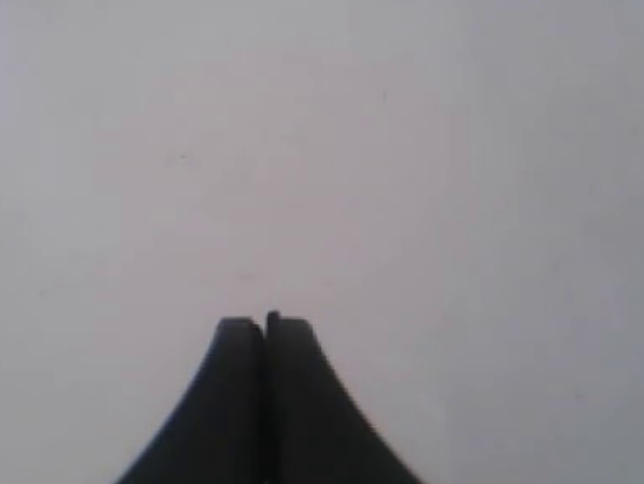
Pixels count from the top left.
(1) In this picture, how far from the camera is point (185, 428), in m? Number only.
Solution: 0.088
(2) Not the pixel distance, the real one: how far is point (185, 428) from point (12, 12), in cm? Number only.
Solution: 37.2
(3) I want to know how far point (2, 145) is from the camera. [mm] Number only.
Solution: 336
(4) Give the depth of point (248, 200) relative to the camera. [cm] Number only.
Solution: 30.5
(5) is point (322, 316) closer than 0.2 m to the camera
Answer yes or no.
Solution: no
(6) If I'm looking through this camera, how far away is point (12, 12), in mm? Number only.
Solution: 402
